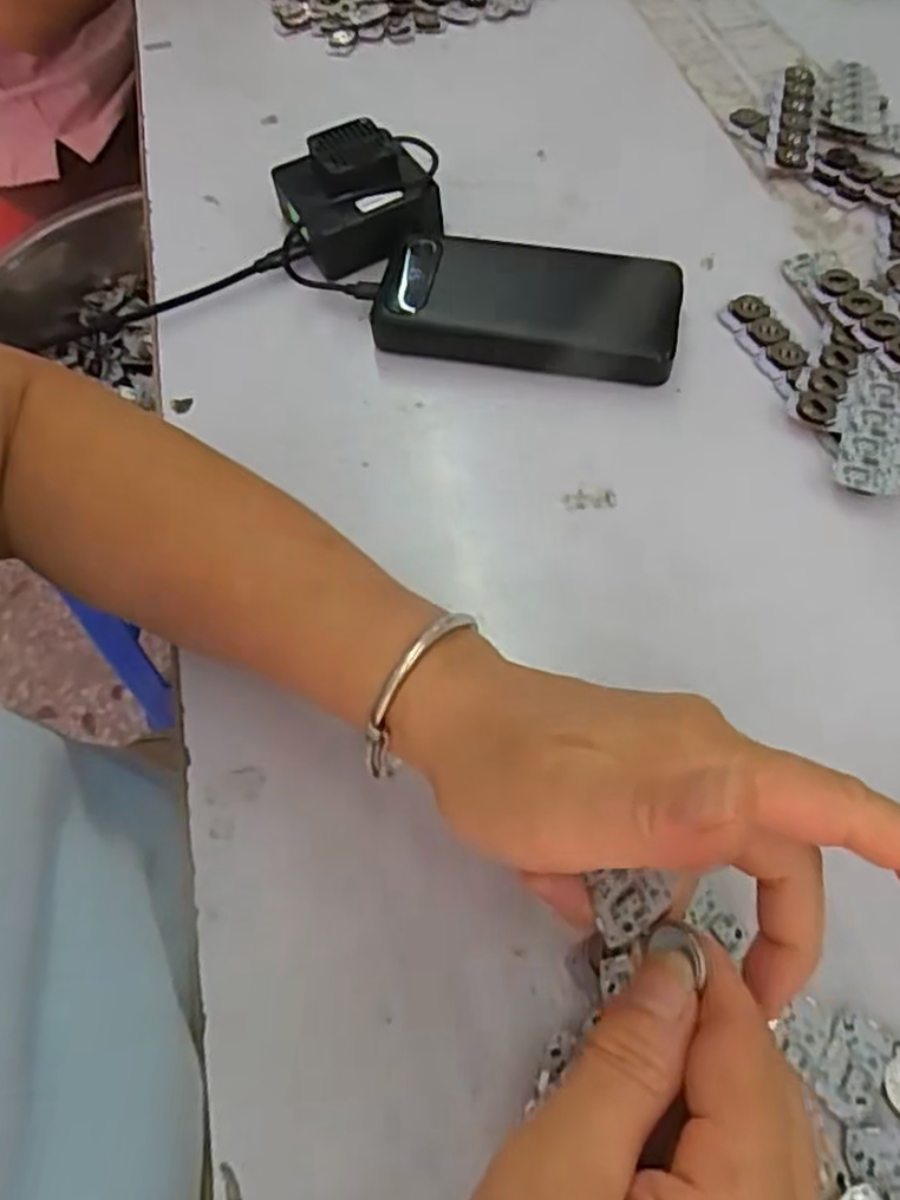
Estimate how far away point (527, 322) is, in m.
0.423
